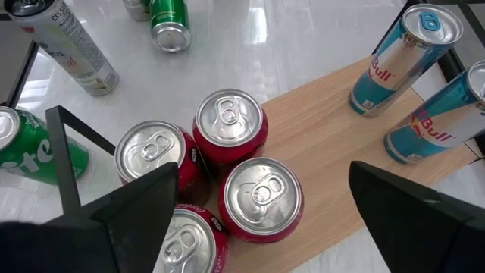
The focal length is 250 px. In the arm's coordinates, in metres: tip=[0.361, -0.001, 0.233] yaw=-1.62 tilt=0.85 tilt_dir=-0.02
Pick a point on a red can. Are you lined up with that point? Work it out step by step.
Red can: pixel (260, 192)
Where the gripper would land if it went straight down: (259, 211)
Error right in the picture ≈ 0.000 m
Error up in the picture ≈ 0.013 m
Picture right, in the arm's axes = (cos(yaw), sin(yaw)) = (cos(-1.62), sin(-1.62)) = (-0.049, -0.999)
Picture up, in the arm's axes = (-sin(yaw), cos(yaw)) = (0.999, -0.049)
Move = error right × picture right + error up × picture up = 0.000 × (-0.049, -0.999) + 0.013 × (0.999, -0.049) = (0.013, -0.001) m
Goal = tip + move = (0.361, -0.001) + (0.013, -0.001) = (0.374, -0.002) m
Length of the move = √(0.013² + (-0.001)²) = 0.013 m
Lined up (within 0.02 m)? 0.013 < 0.02, so yes
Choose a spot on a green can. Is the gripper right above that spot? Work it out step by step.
Green can: pixel (170, 32)
Where the gripper would land if it went straight down: (259, 211)
Error right in the picture ≈ -0.133 m
Error up in the picture ≈ 0.301 m
Picture right, in the arm's axes = (cos(yaw), sin(yaw)) = (cos(-1.62), sin(-1.62)) = (-0.049, -0.999)
Picture up, in the arm's axes = (-sin(yaw), cos(yaw)) = (0.999, -0.049)
Move = error right × picture right + error up × picture up = -0.133 × (-0.049, -0.999) + 0.301 × (0.999, -0.049) = (0.307, 0.118) m
Goal = tip + move = (0.361, -0.001) + (0.307, 0.118) = (0.668, 0.117) m
Length of the move = √(0.307² + 0.118²) = 0.329 m
Lined up (within 0.02 m)? 0.329 ≥ 0.02, so no
